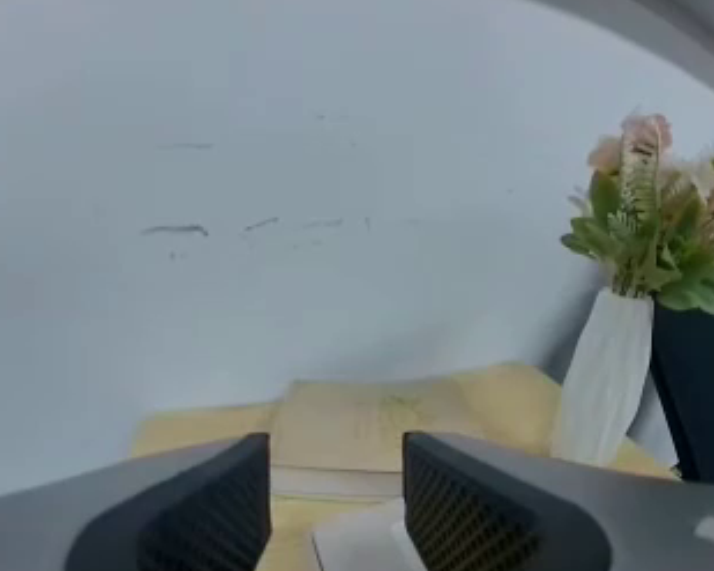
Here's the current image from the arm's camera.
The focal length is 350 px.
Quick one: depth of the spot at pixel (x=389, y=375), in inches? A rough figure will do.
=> Around 20 inches.
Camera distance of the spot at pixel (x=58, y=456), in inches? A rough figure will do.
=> Around 16 inches.
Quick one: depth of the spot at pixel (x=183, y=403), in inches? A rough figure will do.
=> Around 18 inches.
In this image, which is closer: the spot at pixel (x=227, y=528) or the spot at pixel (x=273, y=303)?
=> The spot at pixel (x=227, y=528).
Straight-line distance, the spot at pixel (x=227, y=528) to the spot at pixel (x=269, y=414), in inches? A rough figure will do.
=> Around 16 inches.
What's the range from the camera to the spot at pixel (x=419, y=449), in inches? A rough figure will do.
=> Around 3 inches.
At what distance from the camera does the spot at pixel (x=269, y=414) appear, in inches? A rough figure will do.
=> Around 18 inches.
